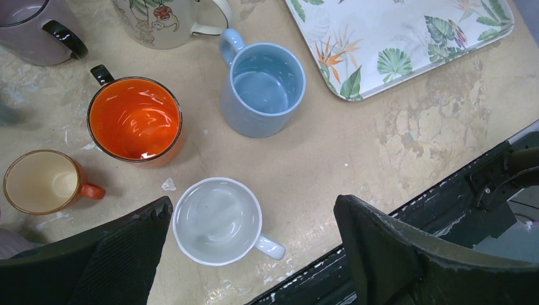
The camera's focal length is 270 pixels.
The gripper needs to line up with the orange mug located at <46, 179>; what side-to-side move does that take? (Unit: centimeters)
24 left
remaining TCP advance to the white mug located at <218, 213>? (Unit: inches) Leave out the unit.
4
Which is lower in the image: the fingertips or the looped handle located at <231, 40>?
the fingertips
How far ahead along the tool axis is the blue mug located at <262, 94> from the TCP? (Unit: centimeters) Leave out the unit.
25
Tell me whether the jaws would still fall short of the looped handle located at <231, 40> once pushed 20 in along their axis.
nope
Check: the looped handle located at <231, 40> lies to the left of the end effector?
yep
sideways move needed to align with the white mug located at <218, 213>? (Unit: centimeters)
6 left
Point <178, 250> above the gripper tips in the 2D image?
nope
